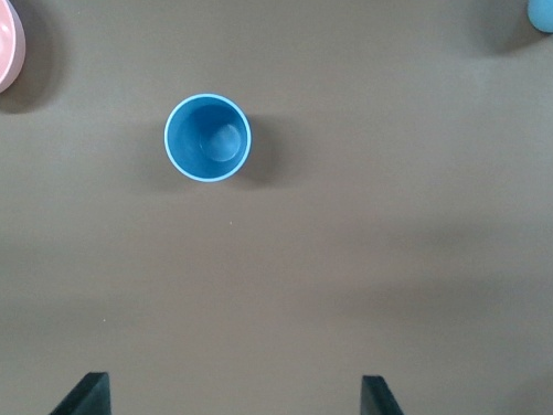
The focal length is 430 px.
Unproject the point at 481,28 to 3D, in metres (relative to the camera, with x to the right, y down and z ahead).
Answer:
(0.225, -0.196, 0.480)

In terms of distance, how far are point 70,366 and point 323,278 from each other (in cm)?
34.5

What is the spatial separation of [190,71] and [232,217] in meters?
0.172

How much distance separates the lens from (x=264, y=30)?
0.479 m

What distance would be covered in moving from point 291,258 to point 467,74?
28.8 cm

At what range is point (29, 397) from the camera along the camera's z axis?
0.538m

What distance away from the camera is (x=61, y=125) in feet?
1.610

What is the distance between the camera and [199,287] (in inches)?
20.38

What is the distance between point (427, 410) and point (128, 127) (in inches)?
20.18

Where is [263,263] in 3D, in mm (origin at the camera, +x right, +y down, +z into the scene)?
(-16, 68, 514)

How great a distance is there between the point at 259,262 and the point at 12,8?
0.376 metres

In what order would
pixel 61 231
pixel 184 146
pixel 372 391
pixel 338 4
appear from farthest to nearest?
1. pixel 61 231
2. pixel 338 4
3. pixel 184 146
4. pixel 372 391

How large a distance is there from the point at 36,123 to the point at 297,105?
0.987ft

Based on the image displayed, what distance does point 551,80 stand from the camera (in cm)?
48.8

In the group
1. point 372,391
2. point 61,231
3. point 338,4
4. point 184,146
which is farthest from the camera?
point 61,231

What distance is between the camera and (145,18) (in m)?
0.476

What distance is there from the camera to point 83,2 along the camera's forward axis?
47.3cm

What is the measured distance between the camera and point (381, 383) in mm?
137

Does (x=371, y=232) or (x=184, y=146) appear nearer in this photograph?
(x=184, y=146)

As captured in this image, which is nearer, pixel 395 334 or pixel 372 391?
pixel 372 391

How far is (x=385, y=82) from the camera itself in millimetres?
487

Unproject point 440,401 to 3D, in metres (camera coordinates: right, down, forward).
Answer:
(0.213, 0.251, 0.540)

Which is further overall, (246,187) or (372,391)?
(246,187)
